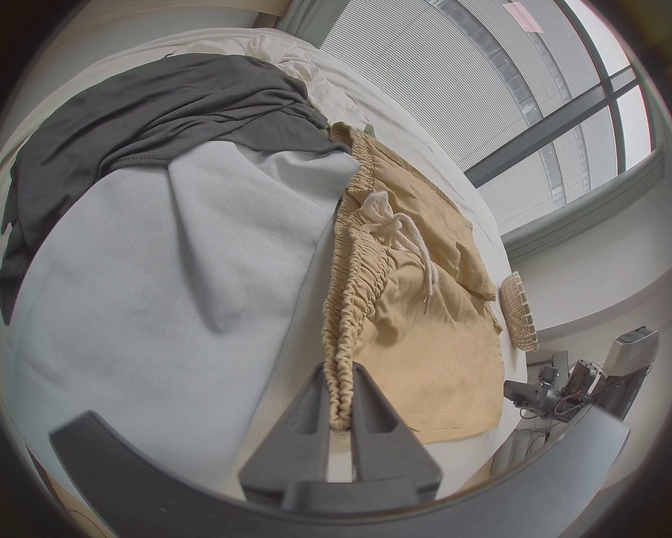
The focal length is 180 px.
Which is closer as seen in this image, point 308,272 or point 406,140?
point 308,272

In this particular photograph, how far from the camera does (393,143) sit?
13.92 inches

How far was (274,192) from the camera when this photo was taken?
12.4 cm

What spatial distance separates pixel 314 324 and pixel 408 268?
8.1 centimetres

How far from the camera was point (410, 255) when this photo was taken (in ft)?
0.451

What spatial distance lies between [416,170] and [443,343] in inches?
12.00

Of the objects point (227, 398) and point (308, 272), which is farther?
point (308, 272)

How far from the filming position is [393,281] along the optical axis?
0.371ft

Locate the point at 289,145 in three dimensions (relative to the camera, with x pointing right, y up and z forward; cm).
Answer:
(-4.0, 10.9, 14.0)

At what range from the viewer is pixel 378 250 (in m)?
0.116

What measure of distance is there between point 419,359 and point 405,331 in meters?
0.042

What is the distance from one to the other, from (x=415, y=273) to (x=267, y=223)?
11.3 centimetres

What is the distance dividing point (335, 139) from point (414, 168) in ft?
0.605

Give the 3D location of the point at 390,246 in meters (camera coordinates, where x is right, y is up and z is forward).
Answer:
(0.044, 0.018, 0.141)

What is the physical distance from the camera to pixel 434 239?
20.5cm

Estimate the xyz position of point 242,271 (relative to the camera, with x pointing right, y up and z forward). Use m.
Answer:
(-0.054, -0.002, 0.099)

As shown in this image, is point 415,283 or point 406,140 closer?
point 415,283

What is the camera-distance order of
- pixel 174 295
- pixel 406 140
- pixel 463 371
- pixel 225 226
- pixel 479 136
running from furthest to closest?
pixel 479 136, pixel 406 140, pixel 463 371, pixel 225 226, pixel 174 295

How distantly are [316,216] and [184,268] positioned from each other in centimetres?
10.5

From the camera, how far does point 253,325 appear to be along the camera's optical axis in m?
0.100

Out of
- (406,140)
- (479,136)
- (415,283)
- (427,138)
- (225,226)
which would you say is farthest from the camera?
(479,136)

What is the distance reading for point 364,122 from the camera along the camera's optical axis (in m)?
0.257

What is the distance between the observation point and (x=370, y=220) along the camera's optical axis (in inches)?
5.70
